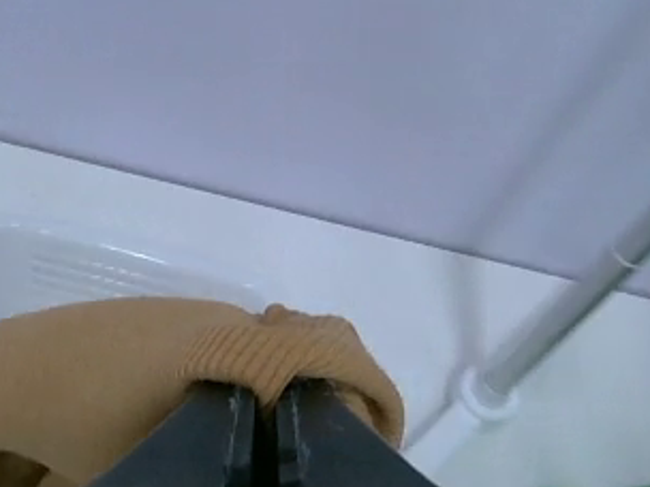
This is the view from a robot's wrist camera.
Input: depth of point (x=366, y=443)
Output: 9.2 cm
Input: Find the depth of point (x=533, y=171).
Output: 77.6 cm
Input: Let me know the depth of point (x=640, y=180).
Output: 76.5 cm
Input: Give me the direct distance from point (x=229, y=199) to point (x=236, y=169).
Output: 4.2 cm
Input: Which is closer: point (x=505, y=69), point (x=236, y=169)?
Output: point (x=505, y=69)
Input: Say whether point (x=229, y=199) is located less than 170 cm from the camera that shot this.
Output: yes
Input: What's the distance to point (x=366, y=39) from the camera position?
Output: 67.8 cm
